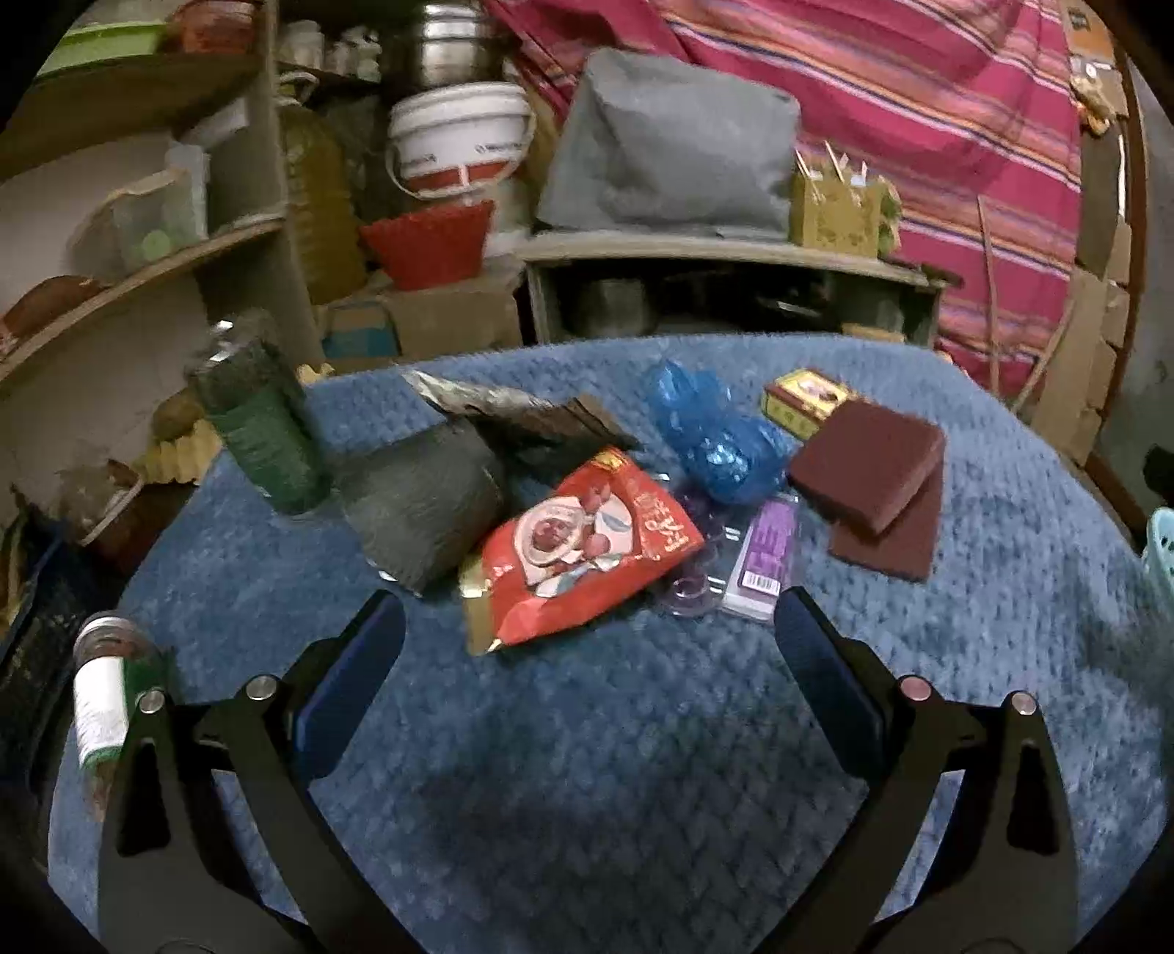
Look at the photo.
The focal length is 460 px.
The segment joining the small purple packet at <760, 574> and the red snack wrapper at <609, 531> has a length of 2.7 in.
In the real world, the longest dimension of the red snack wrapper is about 4.0 in.
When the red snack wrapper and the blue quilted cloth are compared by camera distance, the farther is the red snack wrapper.
